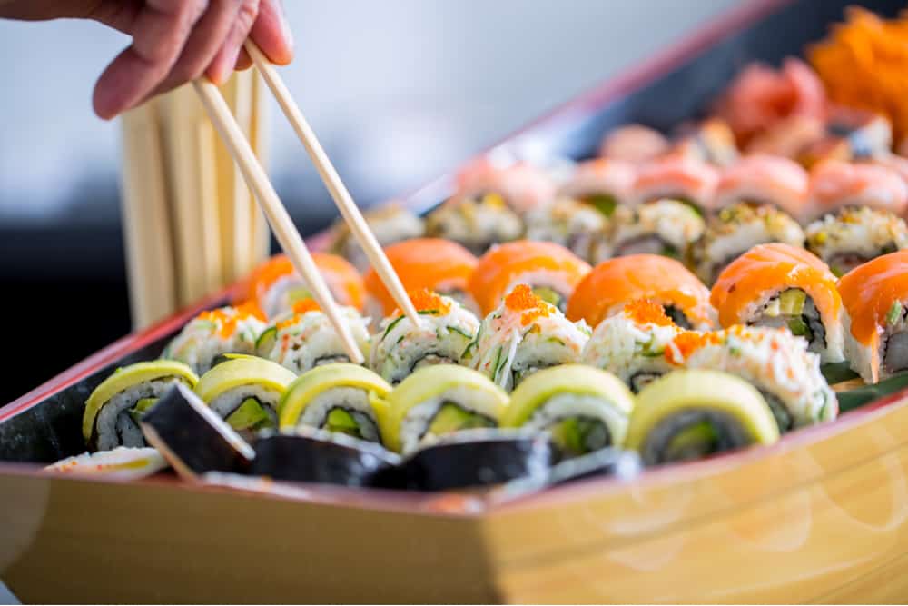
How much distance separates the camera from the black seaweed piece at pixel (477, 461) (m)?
It's 0.455 meters away.
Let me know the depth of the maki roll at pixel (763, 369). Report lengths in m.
0.499 meters or so.
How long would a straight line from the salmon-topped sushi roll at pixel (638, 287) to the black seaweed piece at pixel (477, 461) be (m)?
Roughly 0.172 meters in a straight line.
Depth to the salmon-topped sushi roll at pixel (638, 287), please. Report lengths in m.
It's 0.607 meters away.
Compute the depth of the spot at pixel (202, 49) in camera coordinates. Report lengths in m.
About 0.540 meters from the camera.
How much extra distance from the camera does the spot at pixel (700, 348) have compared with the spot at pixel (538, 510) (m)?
Approximately 0.079 meters.
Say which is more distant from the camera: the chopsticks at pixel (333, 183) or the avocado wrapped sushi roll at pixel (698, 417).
The chopsticks, I'd say.
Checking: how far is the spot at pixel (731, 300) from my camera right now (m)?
The camera is 0.595 meters from the spot at pixel (731, 300).
